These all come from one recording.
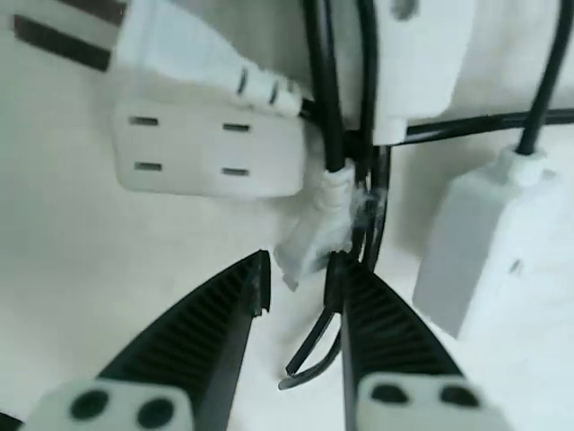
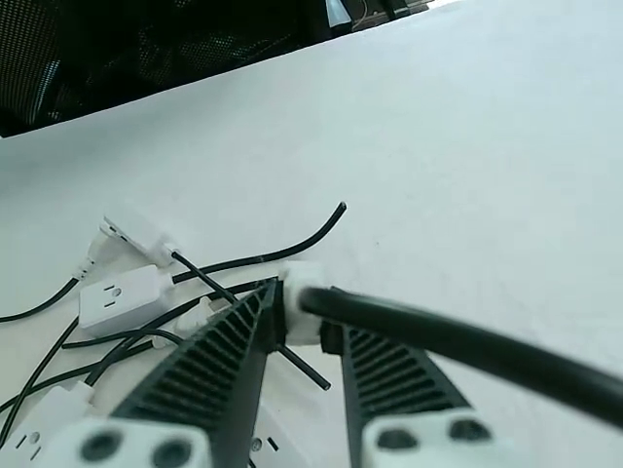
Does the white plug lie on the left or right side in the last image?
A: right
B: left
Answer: B
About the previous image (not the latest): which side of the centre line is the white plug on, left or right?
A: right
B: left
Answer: A
